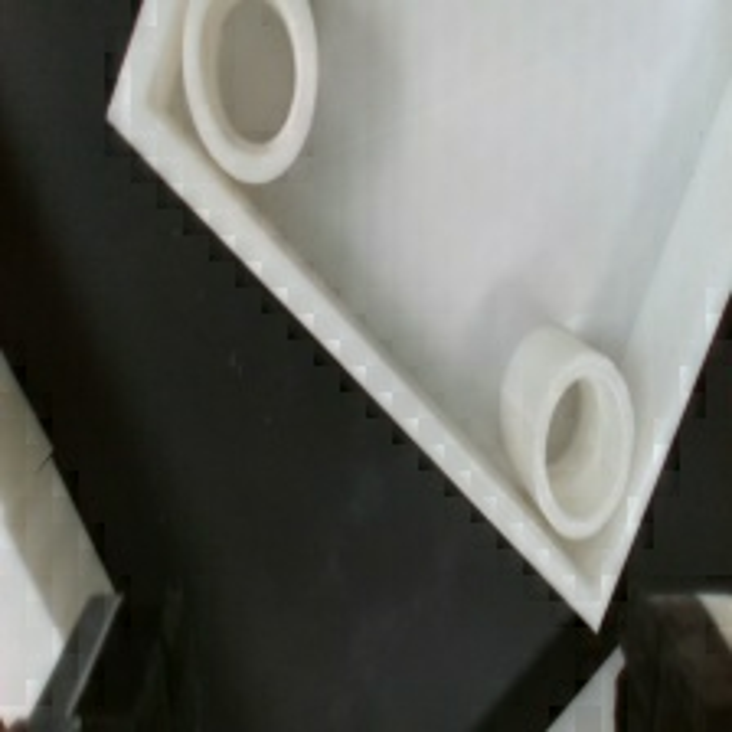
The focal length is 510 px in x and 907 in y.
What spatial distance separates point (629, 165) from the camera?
17.3 cm

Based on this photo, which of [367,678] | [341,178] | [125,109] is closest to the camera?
[125,109]

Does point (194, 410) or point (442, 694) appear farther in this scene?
point (442, 694)

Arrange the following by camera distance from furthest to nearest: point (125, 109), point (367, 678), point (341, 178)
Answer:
point (367, 678)
point (341, 178)
point (125, 109)

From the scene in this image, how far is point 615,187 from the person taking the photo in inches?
6.84

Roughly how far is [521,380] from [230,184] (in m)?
0.10

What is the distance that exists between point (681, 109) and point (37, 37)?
20.0cm

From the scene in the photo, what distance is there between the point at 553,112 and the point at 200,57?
10.9cm

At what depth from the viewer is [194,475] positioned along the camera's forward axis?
0.549 feet

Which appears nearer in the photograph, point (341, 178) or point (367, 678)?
point (341, 178)

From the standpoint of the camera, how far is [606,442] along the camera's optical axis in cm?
15.8

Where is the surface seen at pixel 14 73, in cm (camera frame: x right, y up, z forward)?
(-10.1, 4.6, 14.6)

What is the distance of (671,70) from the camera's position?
17.1 centimetres

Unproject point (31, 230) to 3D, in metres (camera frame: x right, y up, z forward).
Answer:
(-0.100, 0.021, 0.152)

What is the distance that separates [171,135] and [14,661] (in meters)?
0.09

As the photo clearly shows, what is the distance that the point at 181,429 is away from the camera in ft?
0.54

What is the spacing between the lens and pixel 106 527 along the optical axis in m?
0.17

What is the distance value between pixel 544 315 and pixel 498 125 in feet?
0.13

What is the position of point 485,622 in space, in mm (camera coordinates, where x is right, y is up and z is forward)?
(42, -54, 189)

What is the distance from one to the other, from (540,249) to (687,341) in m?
0.04

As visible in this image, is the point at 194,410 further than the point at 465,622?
No

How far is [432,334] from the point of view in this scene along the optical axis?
171 mm

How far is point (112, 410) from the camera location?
0.529 feet
